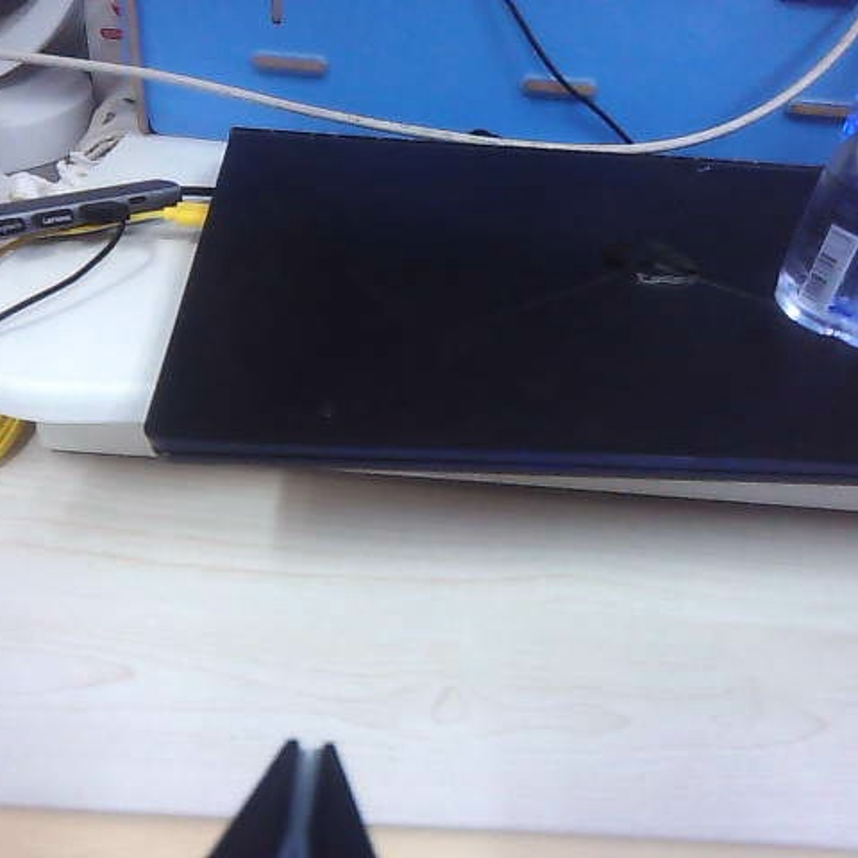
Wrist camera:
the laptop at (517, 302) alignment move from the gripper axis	5.5 cm right and 2.5 cm down
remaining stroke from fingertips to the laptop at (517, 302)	22.2 cm
